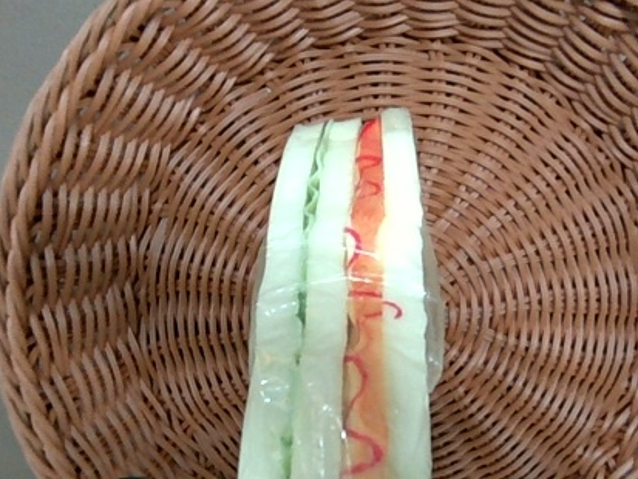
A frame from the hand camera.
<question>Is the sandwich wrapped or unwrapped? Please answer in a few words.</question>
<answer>Wrapped in clear plastic.</answer>
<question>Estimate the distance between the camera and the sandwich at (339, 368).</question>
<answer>The camera is 156 millimeters from the sandwich at (339, 368).</answer>
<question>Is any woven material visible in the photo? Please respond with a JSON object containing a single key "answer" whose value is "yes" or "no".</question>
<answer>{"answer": "yes"}</answer>
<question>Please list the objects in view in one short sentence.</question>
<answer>A sandwich in clear plastic wrapping and a brown wicker basket are in view.</answer>
